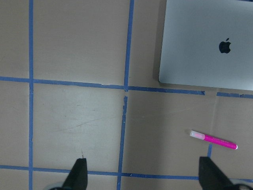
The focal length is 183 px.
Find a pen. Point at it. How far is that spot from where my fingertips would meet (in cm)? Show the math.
Where the fingertips would meet: at (141, 161), depth: about 16.0 cm
Pen: at (213, 139), depth: about 48.8 cm
Ahead = object depth - fingertip depth = 48.8 - 16.0 = 32.8 cm
Right of the fingertips: about 21.7 cm
Down from the fingertips: about 6.0 cm
Total distance = sqrt(ahead^2 + right^2 + down^2) = sqrt(32.8^2 + 21.7^2 + 6.0^2) = 39.8 cm
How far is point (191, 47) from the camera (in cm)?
45.6
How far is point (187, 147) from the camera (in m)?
0.50
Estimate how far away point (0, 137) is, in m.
0.48
